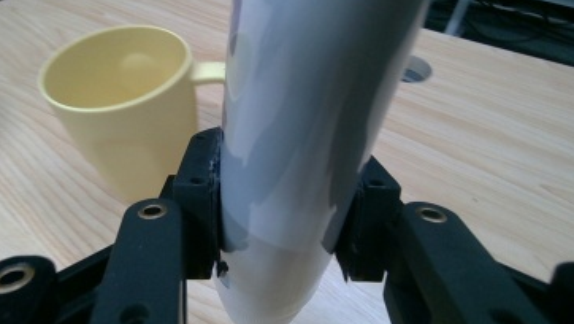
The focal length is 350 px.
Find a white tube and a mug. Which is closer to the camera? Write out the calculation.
White tube: at (329, 11), depth ≈ 4.5 cm
Mug: at (119, 80), depth ≈ 24.7 cm
Depths: 4.5 < 24.7
Closer to the camera: white tube
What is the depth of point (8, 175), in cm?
28.0
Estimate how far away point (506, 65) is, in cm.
34.1
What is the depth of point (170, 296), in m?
0.05
